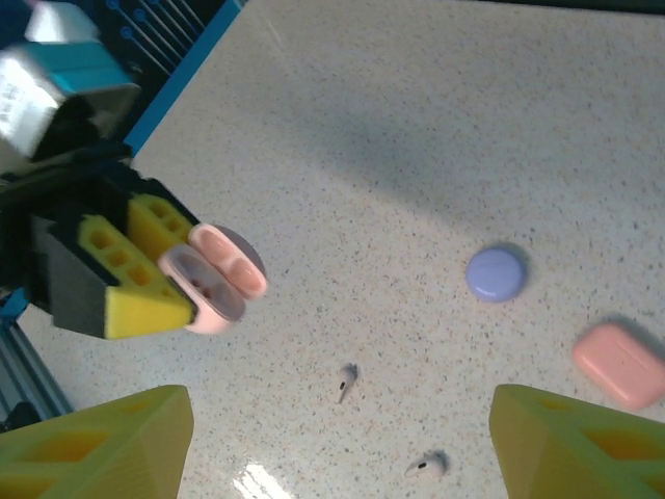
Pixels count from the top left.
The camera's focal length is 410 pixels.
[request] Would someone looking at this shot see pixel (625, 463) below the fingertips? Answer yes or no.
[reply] yes
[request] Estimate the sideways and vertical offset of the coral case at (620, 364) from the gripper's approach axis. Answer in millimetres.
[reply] right by 204 millimetres and down by 127 millimetres
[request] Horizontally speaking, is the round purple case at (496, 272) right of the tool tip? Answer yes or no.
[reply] yes
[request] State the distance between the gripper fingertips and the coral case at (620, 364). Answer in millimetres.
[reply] 288 millimetres
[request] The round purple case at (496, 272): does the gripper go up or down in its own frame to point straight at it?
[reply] down
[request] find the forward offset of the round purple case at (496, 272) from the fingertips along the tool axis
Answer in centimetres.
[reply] 23.9 centimetres
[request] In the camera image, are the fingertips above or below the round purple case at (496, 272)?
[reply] below
